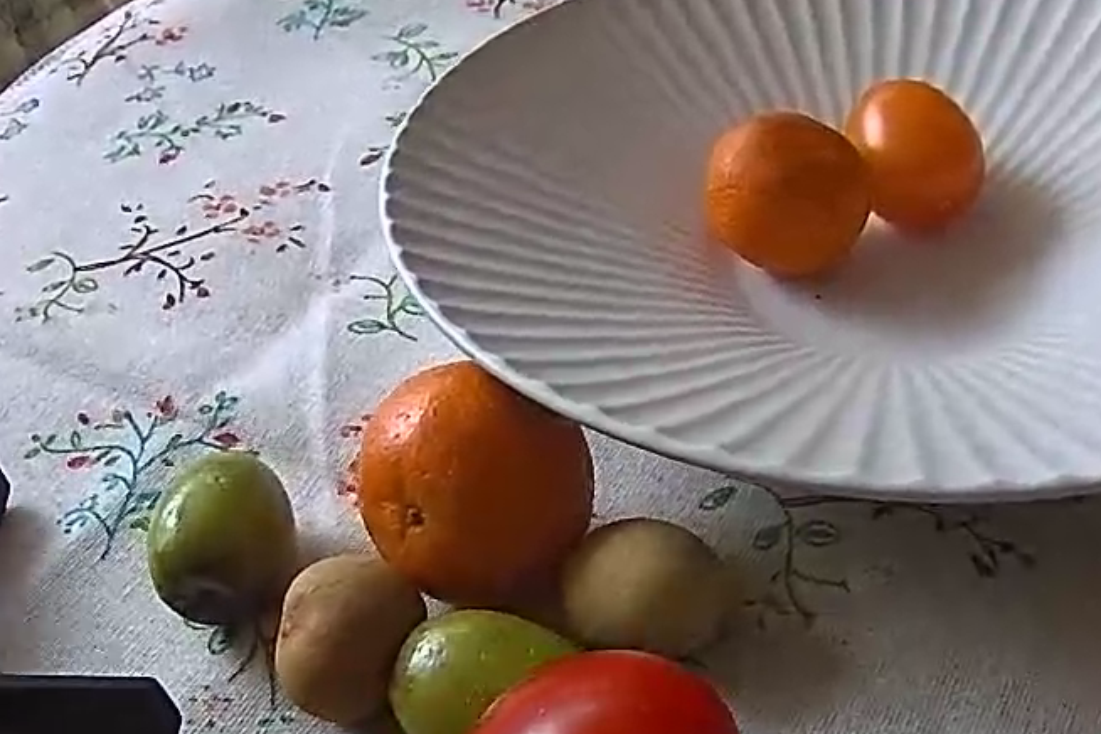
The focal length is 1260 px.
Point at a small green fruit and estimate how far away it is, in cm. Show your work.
Position in the image: (228, 526)
Opposite edges: (221, 453), (221, 625)
Apparent span = 625 - 453 = 172 px
Real span ≈ 3.1 cm
Depth = focal length · real span / apparent span = 1260 · 3.1 / 172 = 22.7 cm
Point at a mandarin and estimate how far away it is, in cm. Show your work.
Position in the image: (788, 184)
Opposite edges: (710, 155), (861, 230)
Apparent span = √((861 - 710)² + (230 - 155)²) = 169 px
Real span ≈ 3.6 cm
Depth = focal length · real span / apparent span = 1260 · 3.6 / 169 = 26.8 cm
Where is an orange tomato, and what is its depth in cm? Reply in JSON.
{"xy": [920, 145], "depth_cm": 26.6}
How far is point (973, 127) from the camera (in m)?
0.270
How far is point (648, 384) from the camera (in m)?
0.217
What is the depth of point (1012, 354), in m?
0.240
